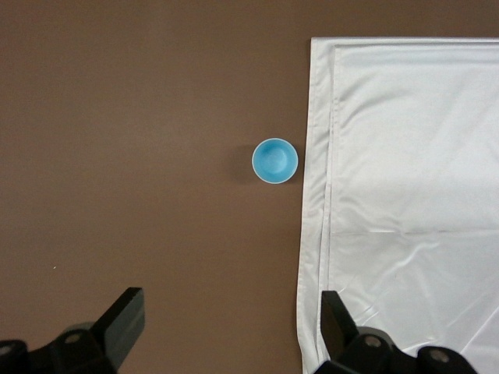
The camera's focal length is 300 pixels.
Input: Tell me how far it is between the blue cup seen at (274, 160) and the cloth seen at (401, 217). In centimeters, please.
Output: approx 27.3 cm
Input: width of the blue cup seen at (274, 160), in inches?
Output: I'd put it at 3.3 in.
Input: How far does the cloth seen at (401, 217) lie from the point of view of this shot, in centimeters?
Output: It's about 58.9 cm away.
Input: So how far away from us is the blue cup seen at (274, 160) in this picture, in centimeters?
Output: It's 58.0 cm away.
